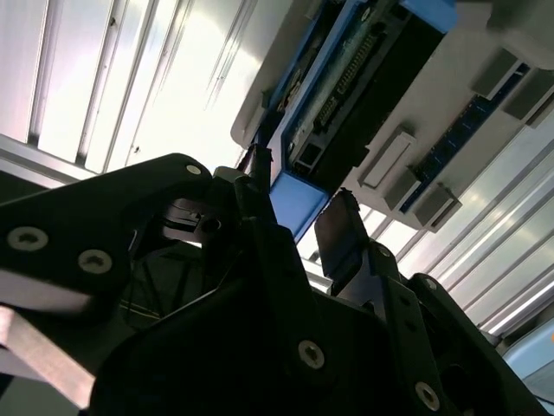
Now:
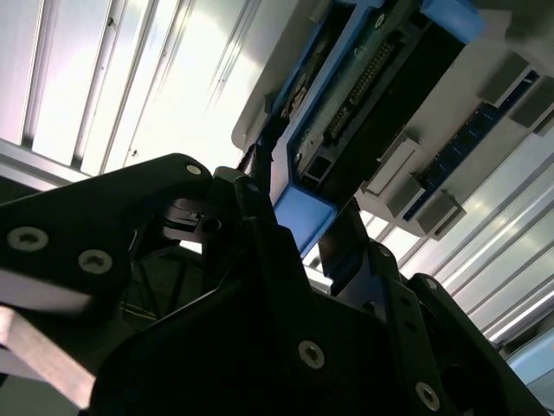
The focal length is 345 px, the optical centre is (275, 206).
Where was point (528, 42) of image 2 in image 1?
[507, 33]
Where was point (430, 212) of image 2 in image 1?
[427, 205]
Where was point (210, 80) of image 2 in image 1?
[209, 77]
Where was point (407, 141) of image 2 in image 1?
[402, 134]
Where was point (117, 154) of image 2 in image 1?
[119, 151]
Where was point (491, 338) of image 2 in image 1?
[490, 331]
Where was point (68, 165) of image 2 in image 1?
[73, 163]
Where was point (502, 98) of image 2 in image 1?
[494, 91]
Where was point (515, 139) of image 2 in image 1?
[509, 131]
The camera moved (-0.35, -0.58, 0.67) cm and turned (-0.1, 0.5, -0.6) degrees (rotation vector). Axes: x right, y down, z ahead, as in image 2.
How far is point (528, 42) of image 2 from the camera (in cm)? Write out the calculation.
Match in image 1: (507, 33)
Lens distortion: small
Without the rotation = (507, 33) rotated by (0.1, -0.5, 0.6) degrees = (505, 36)
Disparity in x = 505 - 528 = -23 px
Pixels from centre = 505 - 275 = 230 px
Depth = (focal length * move right - pixels from centre * move ahead) / disparity = (345 * (-0.35) - 230 * 0.67) / (-23) = (-120.75 - 154.1) / (-23) = -274.85 / (-23) = 12.0 cm
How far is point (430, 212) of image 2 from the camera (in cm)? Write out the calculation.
Match in image 1: (427, 205)
Lens distortion: small
Without the rotation = (427, 205) rotated by (0.1, -0.5, 0.6) degrees = (423, 206)
Disparity in x = 423 - 430 = -7 px, too small to triangulate
Depth by eye ~ 30.3 cm
